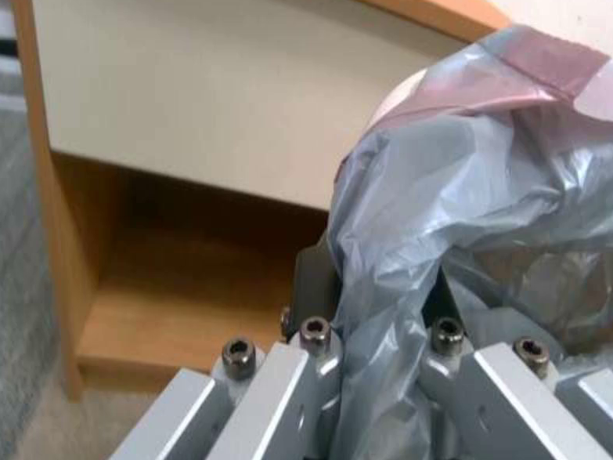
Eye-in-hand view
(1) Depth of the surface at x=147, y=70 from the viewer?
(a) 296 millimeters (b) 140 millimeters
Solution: a
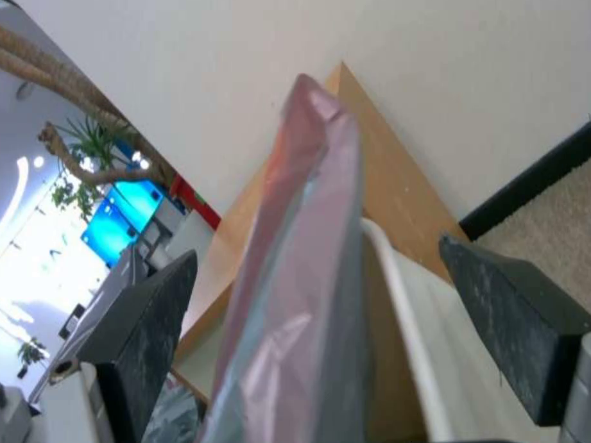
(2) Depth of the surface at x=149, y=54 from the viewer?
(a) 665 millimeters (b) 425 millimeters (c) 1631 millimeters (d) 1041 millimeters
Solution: a
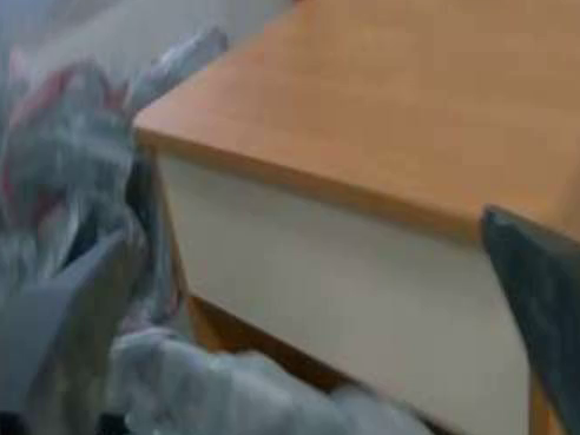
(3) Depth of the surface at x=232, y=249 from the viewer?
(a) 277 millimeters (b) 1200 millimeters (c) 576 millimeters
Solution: c
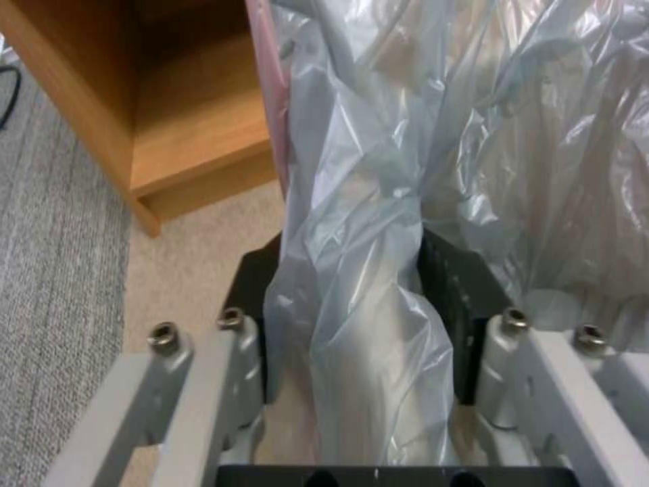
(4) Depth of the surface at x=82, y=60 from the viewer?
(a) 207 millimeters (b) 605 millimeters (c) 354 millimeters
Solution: c
